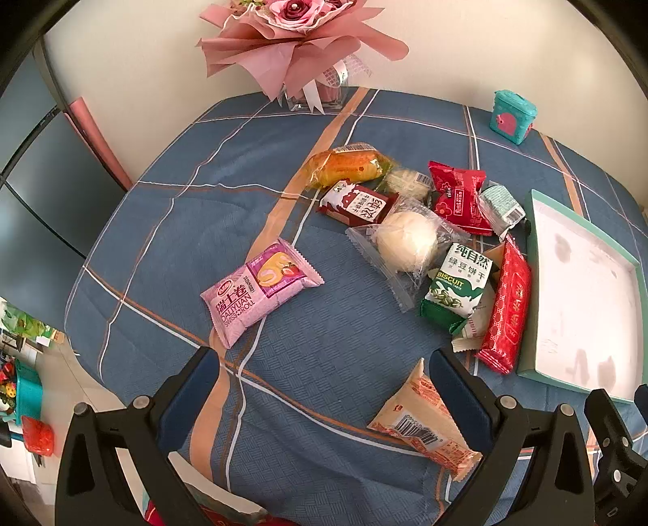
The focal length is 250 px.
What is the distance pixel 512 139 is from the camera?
309 mm

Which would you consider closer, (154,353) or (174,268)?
(154,353)

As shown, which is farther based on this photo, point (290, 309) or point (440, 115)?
point (440, 115)

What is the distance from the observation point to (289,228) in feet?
0.90

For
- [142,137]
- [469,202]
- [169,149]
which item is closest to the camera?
[469,202]

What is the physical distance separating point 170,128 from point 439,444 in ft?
3.59

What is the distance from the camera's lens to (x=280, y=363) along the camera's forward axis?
0.681 ft

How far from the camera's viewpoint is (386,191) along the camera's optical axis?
0.857 ft

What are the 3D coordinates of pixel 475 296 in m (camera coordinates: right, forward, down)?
(0.117, 0.165, 0.014)

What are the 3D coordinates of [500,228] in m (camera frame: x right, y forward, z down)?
(0.189, 0.213, -0.053)

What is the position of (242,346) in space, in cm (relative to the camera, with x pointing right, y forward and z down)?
(-7.5, 21.9, 6.4)

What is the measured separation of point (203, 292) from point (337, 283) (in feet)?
0.44

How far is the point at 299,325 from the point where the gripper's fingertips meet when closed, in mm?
94

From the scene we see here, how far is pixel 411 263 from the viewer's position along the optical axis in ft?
0.64

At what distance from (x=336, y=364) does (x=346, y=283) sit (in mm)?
76

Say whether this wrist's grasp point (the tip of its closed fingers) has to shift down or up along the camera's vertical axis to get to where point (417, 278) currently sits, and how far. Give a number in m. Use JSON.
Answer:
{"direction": "up", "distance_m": 0.034}

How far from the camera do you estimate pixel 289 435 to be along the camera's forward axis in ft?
0.58

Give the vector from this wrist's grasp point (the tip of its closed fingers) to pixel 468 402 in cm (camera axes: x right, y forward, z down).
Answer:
(5.0, -6.4, 0.8)

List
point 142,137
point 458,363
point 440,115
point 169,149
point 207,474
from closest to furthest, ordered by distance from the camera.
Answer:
point 458,363
point 207,474
point 440,115
point 169,149
point 142,137

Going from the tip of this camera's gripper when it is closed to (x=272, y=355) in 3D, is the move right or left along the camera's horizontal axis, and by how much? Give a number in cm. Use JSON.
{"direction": "left", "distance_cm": 4.5}

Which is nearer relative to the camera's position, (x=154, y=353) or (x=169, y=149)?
(x=154, y=353)

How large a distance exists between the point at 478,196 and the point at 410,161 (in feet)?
0.38

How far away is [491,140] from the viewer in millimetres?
311

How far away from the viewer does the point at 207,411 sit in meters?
0.19

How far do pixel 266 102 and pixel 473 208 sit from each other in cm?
51.2

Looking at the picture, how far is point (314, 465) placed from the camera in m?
0.16

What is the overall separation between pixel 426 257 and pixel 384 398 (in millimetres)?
121
